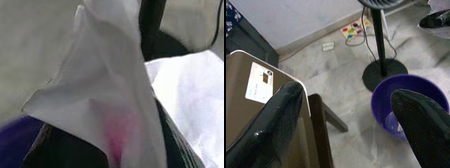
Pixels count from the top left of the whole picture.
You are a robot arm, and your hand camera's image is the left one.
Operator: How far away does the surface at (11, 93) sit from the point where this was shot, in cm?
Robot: Around 75.1 centimeters.
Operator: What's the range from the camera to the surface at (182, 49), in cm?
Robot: Around 78.3 centimeters.
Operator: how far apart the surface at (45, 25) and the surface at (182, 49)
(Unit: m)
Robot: Around 0.327 meters.
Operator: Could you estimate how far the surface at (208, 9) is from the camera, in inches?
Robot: Around 33.7 inches.
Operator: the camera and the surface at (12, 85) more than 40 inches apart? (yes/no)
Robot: No.
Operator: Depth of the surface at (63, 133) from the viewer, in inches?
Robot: Around 2.5 inches.
